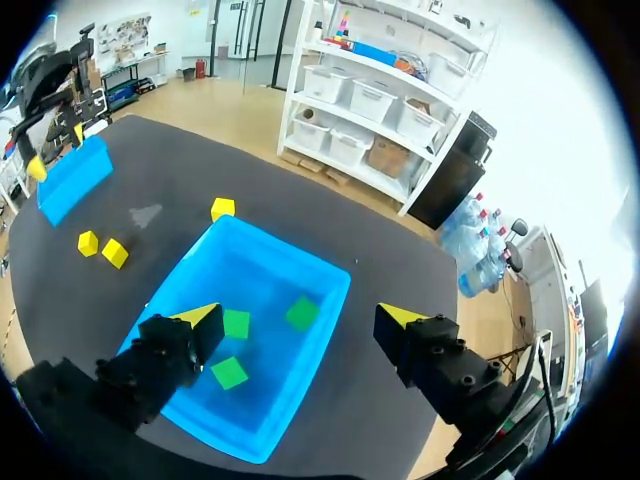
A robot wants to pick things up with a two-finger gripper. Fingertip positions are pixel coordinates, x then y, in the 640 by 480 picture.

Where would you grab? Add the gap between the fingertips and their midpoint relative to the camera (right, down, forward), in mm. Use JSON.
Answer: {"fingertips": [[213, 381], [250, 361]], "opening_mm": 52, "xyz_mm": [-84, 156, 189]}

